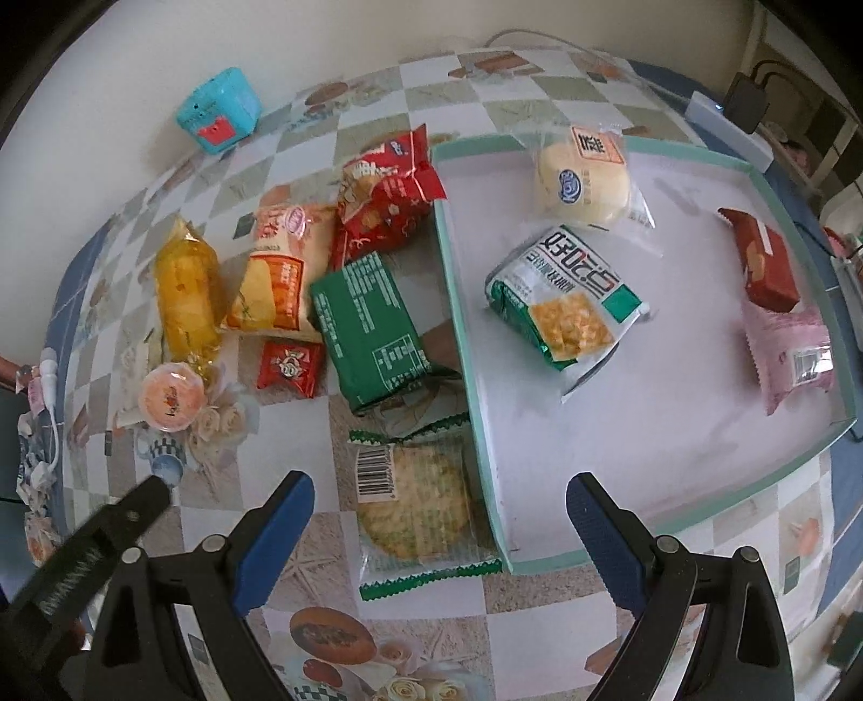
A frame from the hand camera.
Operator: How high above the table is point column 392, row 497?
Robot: 20 mm
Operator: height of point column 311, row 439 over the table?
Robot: 0 mm
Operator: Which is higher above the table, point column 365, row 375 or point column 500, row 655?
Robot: point column 365, row 375
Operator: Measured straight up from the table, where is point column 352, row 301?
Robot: 24 mm
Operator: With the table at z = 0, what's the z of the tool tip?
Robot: 22 mm
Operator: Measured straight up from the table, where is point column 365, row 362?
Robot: 24 mm
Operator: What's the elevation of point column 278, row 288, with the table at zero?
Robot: 32 mm
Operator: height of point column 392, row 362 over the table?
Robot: 24 mm
